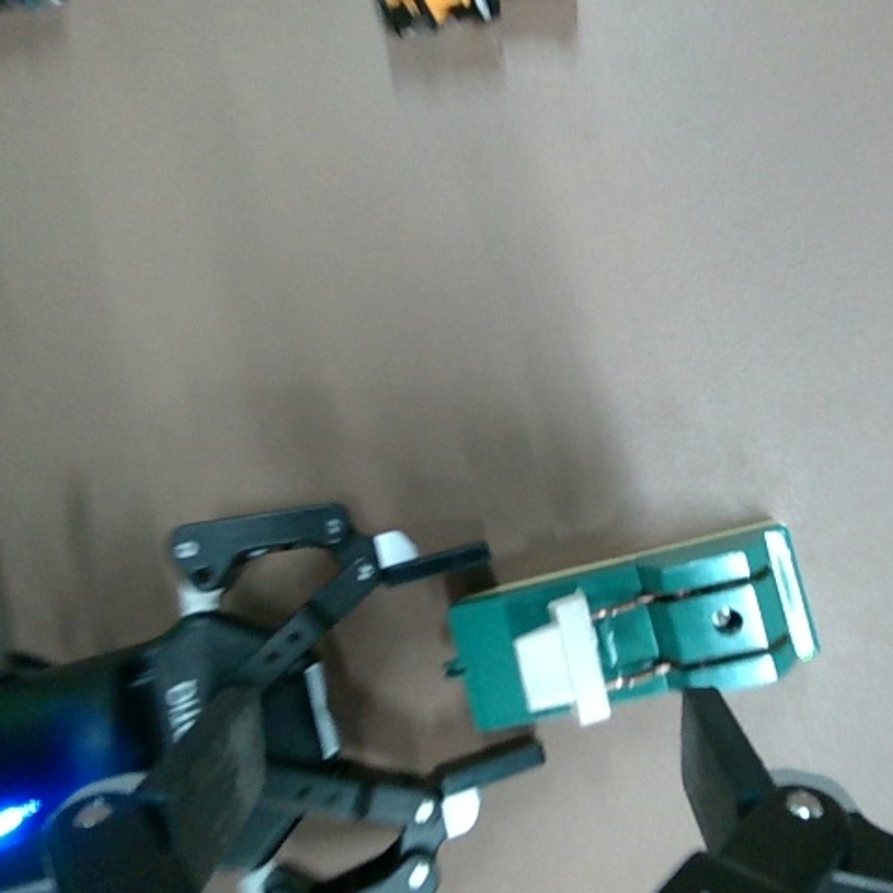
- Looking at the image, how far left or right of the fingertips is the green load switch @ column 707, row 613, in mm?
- right 69 mm
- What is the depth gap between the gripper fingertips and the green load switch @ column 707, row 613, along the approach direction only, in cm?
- around 5.4 cm
